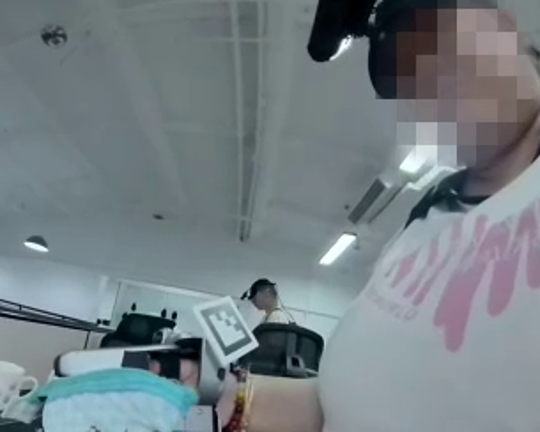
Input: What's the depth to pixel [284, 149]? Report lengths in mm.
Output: 3571 millimetres
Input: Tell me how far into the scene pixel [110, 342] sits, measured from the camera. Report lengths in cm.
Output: 111.5 centimetres
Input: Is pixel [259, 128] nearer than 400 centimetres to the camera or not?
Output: yep
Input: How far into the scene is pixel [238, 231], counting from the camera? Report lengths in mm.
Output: 5528 millimetres
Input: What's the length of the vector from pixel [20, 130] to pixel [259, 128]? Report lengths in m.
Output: 3.204 metres
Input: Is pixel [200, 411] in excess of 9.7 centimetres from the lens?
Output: yep
